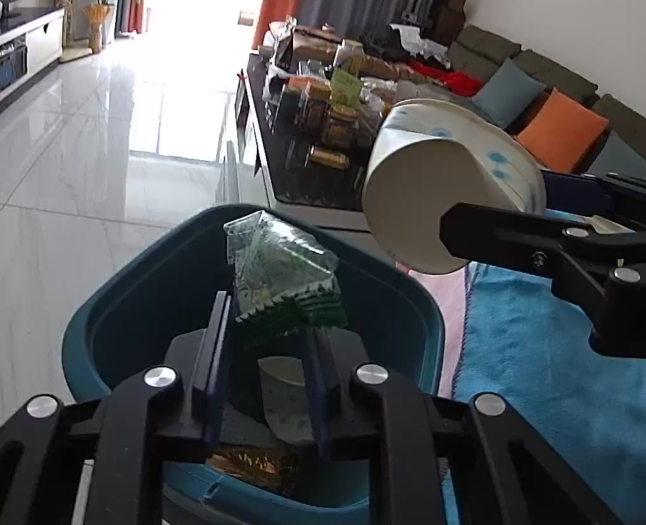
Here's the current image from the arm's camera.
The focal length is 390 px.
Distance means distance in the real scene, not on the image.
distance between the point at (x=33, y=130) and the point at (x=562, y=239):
196.7cm
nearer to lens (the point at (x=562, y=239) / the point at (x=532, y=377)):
the point at (x=562, y=239)
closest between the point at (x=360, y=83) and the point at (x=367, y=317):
the point at (x=367, y=317)
